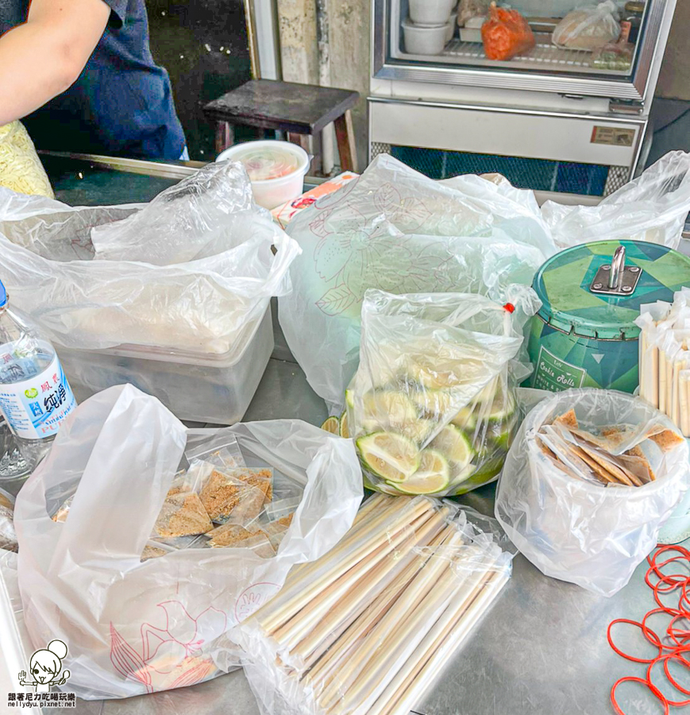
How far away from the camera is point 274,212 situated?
107 cm

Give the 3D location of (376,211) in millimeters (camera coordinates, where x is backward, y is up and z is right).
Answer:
(-909, 208, 45)

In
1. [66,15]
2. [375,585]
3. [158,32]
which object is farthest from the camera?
[158,32]

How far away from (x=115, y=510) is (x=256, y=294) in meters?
0.29

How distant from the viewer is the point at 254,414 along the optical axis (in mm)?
842

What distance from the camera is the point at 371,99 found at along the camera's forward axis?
7.52 ft

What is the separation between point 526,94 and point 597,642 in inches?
76.8

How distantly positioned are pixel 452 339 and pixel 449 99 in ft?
5.99

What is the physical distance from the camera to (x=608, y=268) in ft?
2.39

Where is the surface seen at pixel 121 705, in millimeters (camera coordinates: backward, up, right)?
(-577, -316, -203)

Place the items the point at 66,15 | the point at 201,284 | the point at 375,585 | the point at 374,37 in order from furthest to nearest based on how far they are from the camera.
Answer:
the point at 374,37
the point at 66,15
the point at 201,284
the point at 375,585

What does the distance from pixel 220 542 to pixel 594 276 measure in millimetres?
508

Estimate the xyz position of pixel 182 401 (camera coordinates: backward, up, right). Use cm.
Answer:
(-81, -6, -21)

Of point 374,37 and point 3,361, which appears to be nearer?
point 3,361

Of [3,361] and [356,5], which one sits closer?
[3,361]

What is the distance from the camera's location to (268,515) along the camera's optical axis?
70 centimetres

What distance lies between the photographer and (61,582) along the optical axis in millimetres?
559

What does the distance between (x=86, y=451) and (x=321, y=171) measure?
2276 millimetres

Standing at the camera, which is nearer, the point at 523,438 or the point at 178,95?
the point at 523,438

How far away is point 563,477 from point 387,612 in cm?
21

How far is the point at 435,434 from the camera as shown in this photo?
2.19ft

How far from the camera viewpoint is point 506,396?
0.70 metres

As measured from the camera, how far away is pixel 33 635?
1.90 ft
